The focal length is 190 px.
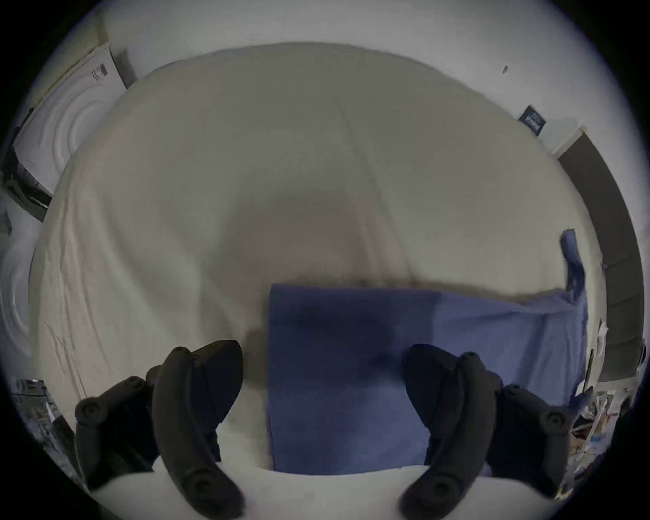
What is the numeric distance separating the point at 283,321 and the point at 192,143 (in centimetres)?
19.6

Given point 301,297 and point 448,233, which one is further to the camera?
point 448,233

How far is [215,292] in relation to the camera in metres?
0.108

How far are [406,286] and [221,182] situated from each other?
0.156 m

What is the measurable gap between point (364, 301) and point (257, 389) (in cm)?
8.4

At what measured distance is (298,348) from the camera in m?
0.100

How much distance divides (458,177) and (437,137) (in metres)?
0.066

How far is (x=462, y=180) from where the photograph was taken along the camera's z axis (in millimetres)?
159

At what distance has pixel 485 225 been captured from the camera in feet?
0.476

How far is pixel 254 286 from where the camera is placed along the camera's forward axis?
0.111 m

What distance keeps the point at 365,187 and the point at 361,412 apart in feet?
0.510

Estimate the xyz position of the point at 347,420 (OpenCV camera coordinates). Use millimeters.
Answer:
(13, 96, 89)

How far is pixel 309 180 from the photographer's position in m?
0.136

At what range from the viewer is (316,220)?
12.6 cm

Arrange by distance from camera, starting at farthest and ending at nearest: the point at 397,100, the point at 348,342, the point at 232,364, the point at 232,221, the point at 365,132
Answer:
the point at 397,100 > the point at 365,132 > the point at 232,221 > the point at 348,342 > the point at 232,364

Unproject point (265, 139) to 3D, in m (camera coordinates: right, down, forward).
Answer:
(-0.054, -0.110, 0.147)

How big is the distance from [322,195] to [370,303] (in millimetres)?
81

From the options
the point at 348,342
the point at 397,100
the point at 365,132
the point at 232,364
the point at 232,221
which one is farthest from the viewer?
the point at 397,100

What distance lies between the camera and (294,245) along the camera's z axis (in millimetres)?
120

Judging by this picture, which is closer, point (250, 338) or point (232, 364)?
point (232, 364)

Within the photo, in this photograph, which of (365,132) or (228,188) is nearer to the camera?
(228,188)

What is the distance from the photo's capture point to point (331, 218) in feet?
0.419

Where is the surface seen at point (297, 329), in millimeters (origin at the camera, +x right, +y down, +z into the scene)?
(-16, 38, 103)
